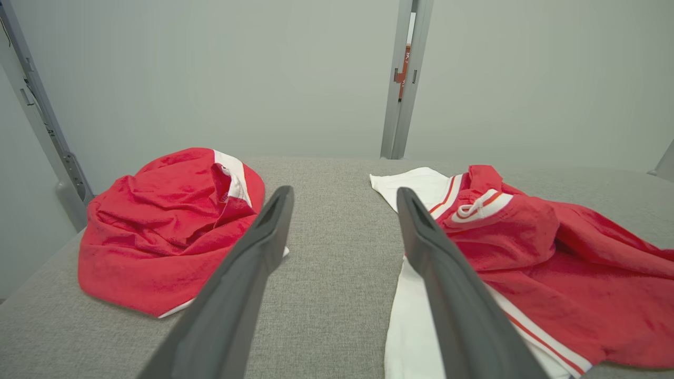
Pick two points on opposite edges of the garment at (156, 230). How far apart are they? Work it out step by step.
Actual size ≈ 21.9 cm
Opposite edges: (104, 299), (218, 151)
Apparent size = √((218 − 104)² + (299 − 151)²) = 187 px
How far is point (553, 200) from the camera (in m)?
0.37
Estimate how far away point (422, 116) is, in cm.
74.7
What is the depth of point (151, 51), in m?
0.64
